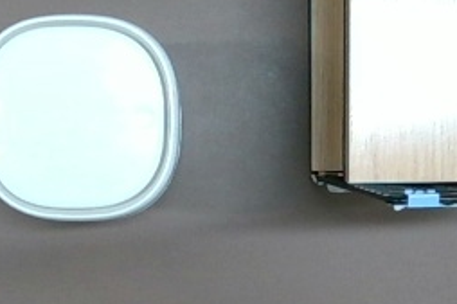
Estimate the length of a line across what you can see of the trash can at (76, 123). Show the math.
Real size: about 13.1 cm
Edge pixels: (76, 15), (76, 222)
Size in pixels = 222 - 15 = 207 px
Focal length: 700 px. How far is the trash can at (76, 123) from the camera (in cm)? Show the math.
Distance from the camera = focal length * real size / size in pixels = 700 * 13.1 / 207 = 44.3 cm
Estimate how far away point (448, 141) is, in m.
0.422
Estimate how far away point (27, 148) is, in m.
0.442
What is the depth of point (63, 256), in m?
0.592
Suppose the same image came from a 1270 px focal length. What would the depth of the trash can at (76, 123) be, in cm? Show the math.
Distance from the camera = focal length * real size / size in pixels = 1270 * 13.1 / 207 = 80.4 cm
